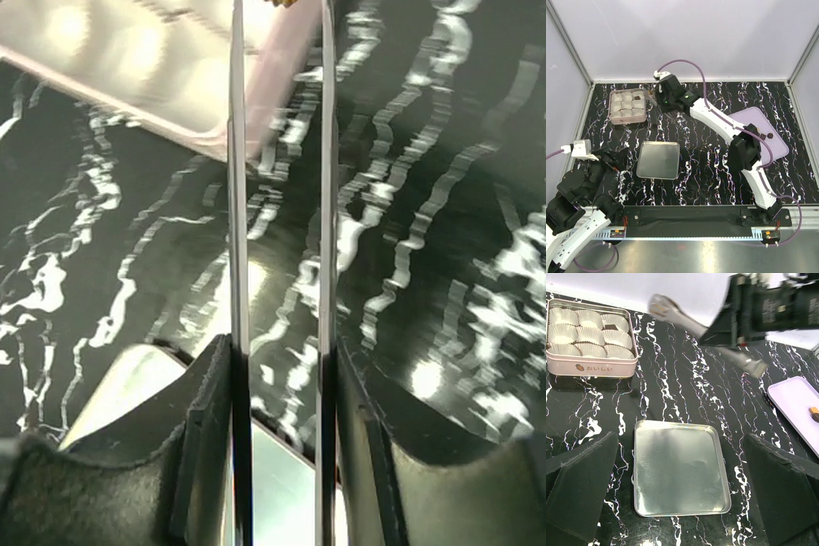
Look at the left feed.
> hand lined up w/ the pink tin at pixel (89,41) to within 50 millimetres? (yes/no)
no
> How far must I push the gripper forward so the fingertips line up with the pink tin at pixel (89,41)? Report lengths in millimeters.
229 millimetres
